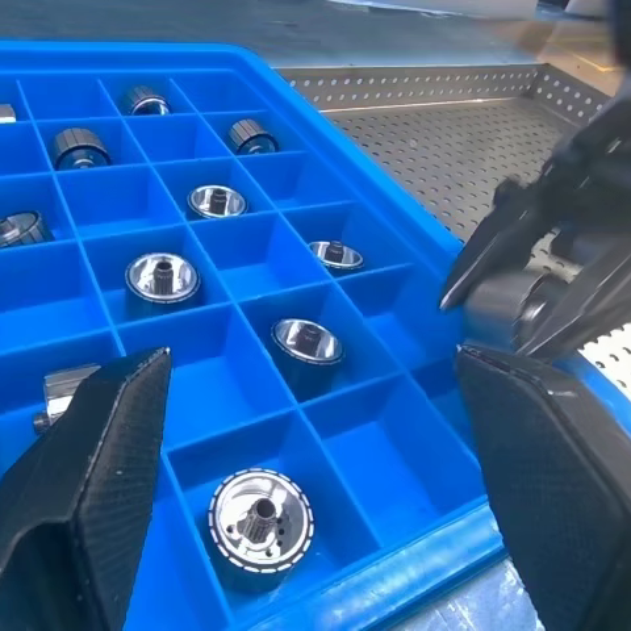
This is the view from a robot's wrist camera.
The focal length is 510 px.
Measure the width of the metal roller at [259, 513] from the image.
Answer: 3.3 cm
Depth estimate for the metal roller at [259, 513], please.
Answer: 16.3 cm
